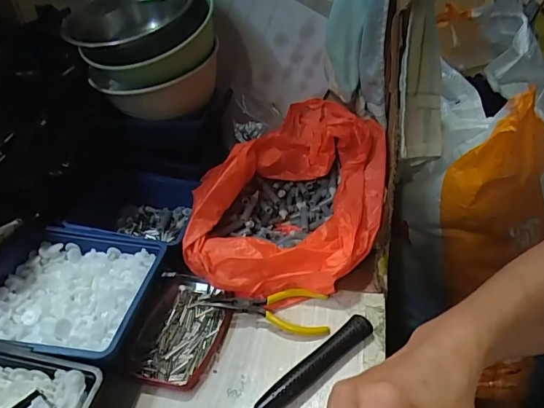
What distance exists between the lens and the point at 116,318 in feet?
1.358

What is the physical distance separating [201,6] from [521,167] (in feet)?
1.331

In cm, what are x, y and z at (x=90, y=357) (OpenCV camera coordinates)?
(-15.0, 12.7, 36.4)

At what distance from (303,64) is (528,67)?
0.321m

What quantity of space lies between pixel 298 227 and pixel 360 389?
1.092 feet

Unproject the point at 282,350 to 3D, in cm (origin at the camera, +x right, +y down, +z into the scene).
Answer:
(1.1, 14.2, 41.9)

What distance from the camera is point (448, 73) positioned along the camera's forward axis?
23.39 inches

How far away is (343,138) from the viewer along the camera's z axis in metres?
0.515

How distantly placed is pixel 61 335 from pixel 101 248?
0.103 m

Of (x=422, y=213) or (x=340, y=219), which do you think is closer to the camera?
(x=340, y=219)

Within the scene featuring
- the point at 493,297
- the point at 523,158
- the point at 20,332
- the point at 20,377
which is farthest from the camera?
the point at 523,158

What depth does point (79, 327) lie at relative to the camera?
405 mm

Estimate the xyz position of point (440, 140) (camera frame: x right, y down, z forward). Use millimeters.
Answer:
(215, -80, 543)

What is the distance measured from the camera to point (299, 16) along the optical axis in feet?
1.765

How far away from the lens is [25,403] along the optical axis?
0.337 m

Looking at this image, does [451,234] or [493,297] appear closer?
[493,297]

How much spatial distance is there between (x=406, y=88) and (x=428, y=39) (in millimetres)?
58

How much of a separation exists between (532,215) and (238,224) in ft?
1.179

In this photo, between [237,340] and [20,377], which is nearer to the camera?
[20,377]

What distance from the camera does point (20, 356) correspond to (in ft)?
1.189

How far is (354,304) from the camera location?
0.446 metres

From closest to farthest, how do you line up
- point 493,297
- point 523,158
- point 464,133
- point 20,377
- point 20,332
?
point 493,297
point 20,377
point 20,332
point 523,158
point 464,133

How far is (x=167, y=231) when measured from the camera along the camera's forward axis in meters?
0.556
